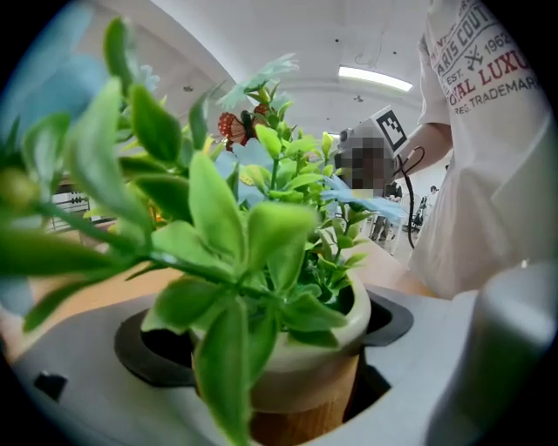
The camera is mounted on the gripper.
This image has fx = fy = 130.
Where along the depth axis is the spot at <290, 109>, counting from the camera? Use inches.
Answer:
119.3
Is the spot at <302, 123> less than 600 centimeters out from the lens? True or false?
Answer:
true
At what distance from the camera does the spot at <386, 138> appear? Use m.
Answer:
0.117
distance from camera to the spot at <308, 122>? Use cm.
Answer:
355.7
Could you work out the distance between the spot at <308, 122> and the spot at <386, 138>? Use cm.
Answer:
475.4
